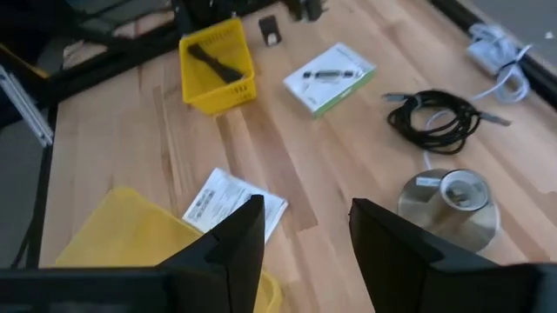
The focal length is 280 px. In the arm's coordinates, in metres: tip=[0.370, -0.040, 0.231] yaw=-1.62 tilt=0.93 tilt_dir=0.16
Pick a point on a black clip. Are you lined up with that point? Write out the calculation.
Black clip: pixel (211, 59)
Spot straight below the gripper: (354, 285)
Gap right in the image ~ -0.191 m
Gap up in the image ~ 0.349 m
Image right, in the arm's axes = (cos(yaw), sin(yaw)) = (cos(-1.62), sin(-1.62)) = (-0.049, -0.999)
Image up, in the arm's axes = (-sin(yaw), cos(yaw)) = (0.999, -0.049)
Move = gap right * image right + gap up * image up = -0.191 * (-0.049, -0.999) + 0.349 * (0.999, -0.049) = (0.358, 0.174) m
Target = tip + move = (0.370, -0.040) + (0.358, 0.174) = (0.728, 0.134) m
Distance to move = sqrt(0.358**2 + 0.174**2) = 0.398 m
Lined up (within 0.02 m)? 0.398 >= 0.02, so no
